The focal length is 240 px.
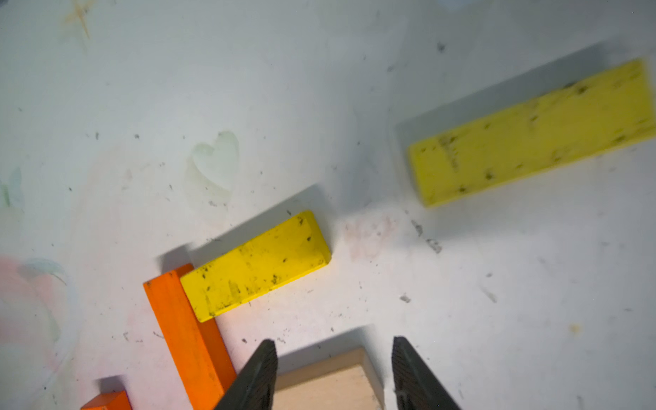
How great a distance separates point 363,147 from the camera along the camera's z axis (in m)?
0.130

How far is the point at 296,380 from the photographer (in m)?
0.138

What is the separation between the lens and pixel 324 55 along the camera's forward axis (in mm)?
131

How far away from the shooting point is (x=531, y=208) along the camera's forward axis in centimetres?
11.5

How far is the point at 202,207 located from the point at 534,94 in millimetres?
190

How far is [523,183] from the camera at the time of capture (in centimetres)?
11.5

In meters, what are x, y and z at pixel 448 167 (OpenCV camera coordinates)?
(0.055, -0.016, 0.109)

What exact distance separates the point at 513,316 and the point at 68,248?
0.305 m

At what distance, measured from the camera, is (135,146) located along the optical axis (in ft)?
0.535

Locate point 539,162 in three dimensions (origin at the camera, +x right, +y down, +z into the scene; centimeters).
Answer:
(8.9, -1.7, 10.1)

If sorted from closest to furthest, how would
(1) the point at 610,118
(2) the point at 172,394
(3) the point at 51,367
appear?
(1) the point at 610,118 < (2) the point at 172,394 < (3) the point at 51,367

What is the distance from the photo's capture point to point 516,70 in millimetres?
113

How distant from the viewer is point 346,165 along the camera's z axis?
0.132 meters

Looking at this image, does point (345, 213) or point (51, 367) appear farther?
point (51, 367)

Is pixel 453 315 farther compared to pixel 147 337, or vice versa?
pixel 147 337

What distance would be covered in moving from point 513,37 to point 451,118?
4.1cm

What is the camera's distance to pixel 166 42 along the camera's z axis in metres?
0.152

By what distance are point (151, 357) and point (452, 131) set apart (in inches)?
9.52

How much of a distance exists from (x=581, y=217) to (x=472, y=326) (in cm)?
7.0

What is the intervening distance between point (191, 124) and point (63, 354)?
218 millimetres

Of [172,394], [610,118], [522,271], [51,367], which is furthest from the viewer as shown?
[51,367]

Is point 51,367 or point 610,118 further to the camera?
point 51,367

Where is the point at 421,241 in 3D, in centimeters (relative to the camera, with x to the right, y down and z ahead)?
(5.0, 1.8, 12.7)
